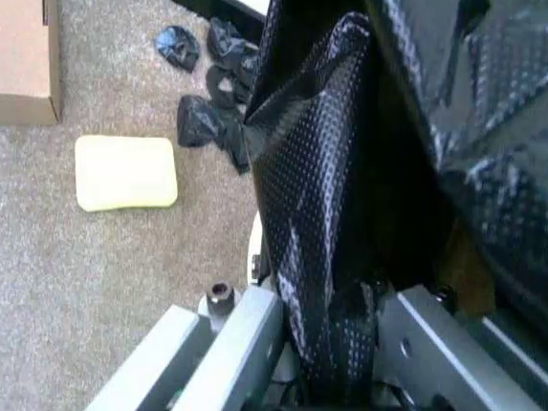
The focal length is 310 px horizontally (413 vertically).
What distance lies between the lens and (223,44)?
19.84 inches

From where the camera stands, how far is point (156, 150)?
40.5 centimetres

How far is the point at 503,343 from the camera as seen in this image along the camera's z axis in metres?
0.069

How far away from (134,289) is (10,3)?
27.0cm

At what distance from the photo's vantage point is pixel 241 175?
0.486 meters

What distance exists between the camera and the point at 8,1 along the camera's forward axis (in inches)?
13.22

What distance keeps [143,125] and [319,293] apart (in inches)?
16.19

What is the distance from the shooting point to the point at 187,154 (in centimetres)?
45.3

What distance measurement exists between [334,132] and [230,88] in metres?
0.451

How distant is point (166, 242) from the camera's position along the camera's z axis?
0.414 meters

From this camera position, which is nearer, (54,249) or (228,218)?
(54,249)

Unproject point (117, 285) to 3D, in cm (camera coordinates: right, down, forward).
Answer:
(-19.0, 7.2, 37.9)

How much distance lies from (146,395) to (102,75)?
0.442 meters

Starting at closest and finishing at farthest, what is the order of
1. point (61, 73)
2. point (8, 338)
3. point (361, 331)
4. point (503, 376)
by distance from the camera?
point (503, 376) → point (361, 331) → point (8, 338) → point (61, 73)

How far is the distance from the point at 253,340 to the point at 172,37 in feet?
1.572

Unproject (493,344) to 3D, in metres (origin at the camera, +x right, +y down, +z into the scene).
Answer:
(0.052, 0.025, 0.071)

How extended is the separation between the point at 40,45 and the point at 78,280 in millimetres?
201

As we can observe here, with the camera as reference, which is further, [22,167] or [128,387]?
[22,167]

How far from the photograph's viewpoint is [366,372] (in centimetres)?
8.6

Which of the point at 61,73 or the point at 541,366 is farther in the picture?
the point at 61,73

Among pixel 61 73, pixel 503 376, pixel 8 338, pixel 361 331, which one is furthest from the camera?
pixel 61 73

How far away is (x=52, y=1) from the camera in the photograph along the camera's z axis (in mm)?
379

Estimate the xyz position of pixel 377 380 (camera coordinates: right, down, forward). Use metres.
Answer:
(0.030, 0.038, 0.089)
